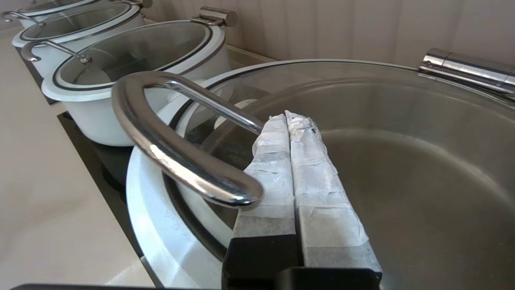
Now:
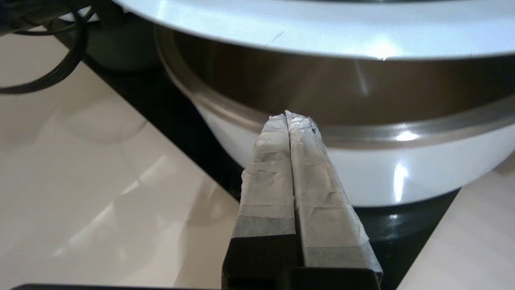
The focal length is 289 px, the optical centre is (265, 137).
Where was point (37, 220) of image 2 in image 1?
out of view
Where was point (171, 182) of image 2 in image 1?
out of view
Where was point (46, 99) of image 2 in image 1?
[52, 228]
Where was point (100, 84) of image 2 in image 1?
[110, 220]
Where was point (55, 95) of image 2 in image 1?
[62, 225]
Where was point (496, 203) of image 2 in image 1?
out of view
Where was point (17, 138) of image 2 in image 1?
[6, 273]
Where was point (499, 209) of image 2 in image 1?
out of view
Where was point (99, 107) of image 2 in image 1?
[103, 249]
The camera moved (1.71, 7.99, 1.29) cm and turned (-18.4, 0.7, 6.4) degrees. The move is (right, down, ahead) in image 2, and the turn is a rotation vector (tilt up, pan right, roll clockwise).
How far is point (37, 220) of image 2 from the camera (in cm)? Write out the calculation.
Same point in image 1: out of view, so can't triangulate
Depth: about 28.8 cm
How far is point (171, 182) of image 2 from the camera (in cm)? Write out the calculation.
Same point in image 1: out of view, so can't triangulate
Depth: about 28.0 cm
